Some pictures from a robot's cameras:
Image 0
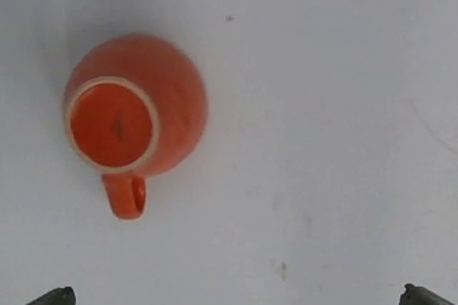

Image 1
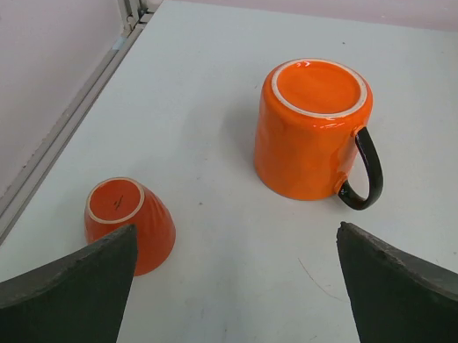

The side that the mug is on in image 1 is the right.
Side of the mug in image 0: left.
